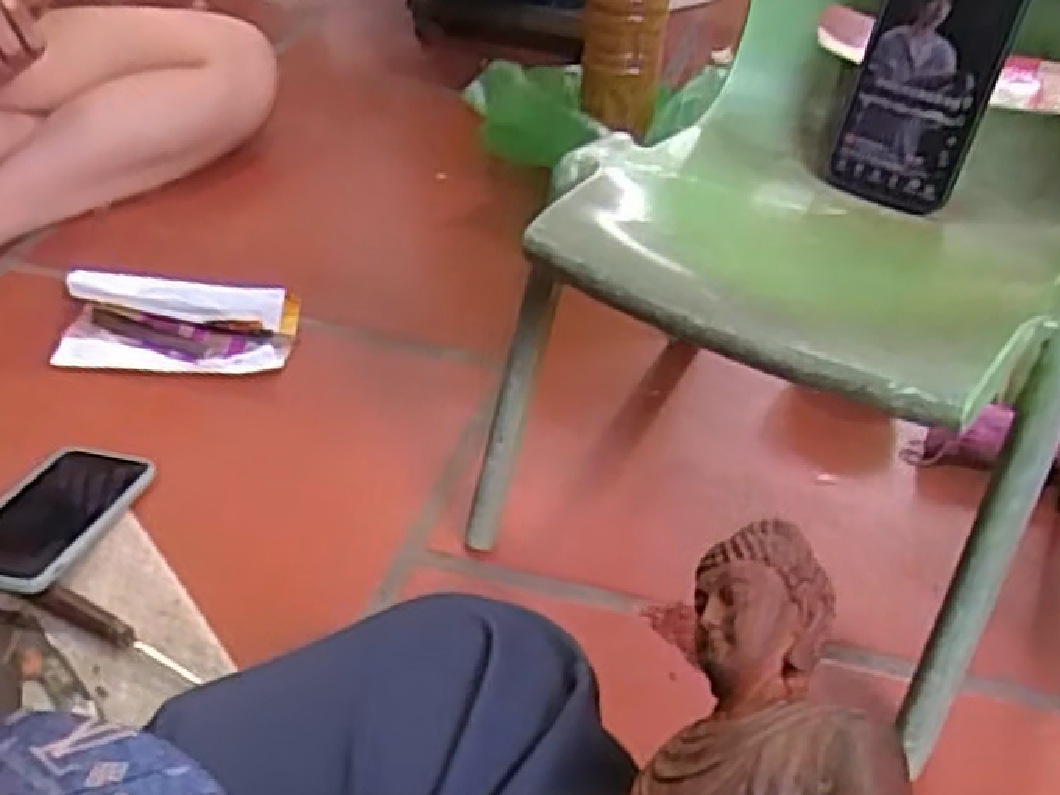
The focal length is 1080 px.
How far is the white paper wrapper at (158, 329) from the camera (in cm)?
95.1
